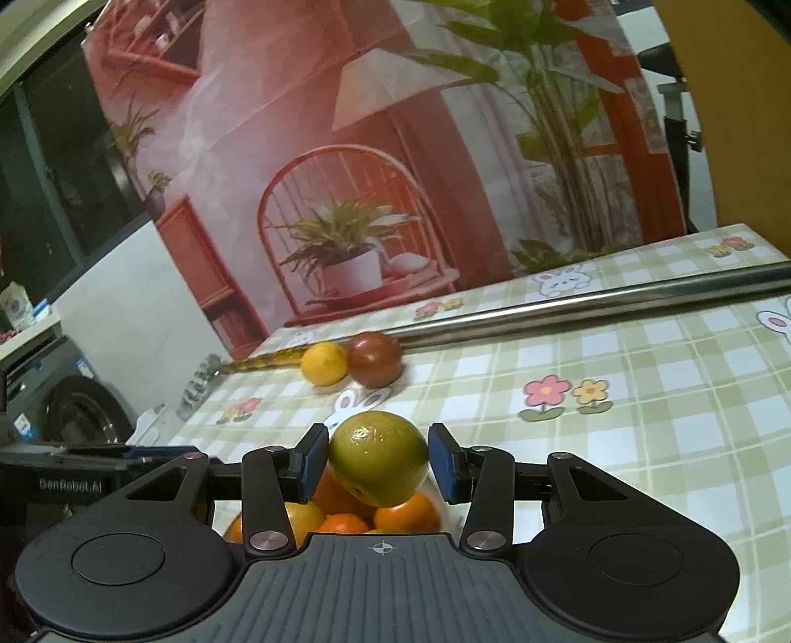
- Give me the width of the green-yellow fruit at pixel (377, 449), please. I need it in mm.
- 42 millimetres
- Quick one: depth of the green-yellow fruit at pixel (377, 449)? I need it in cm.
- 14.0 centimetres
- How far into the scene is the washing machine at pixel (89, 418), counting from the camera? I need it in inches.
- 47.9 inches
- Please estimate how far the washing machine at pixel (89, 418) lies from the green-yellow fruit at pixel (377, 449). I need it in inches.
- 66.1 inches
